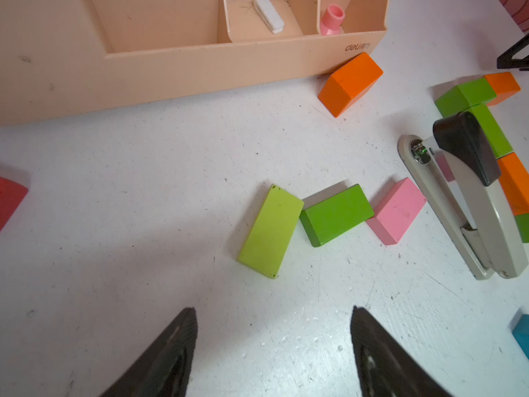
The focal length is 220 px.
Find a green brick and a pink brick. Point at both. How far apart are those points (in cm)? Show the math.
Green brick: pixel (336, 214), depth ≈ 17.8 cm
Pink brick: pixel (397, 210), depth ≈ 19.5 cm
Gap across the image ≈ 5.9 cm
Depth gap = 19.5 − 17.8 = 1.7 cm
Straight-line distance = √(gap across the image² + depth gap²) = √(5.9² + 1.7²) = 6.1 cm
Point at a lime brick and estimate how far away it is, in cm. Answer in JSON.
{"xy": [271, 231], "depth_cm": 16.0}
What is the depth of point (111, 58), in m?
0.130
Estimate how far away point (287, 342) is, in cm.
15.4
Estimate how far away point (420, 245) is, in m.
0.210
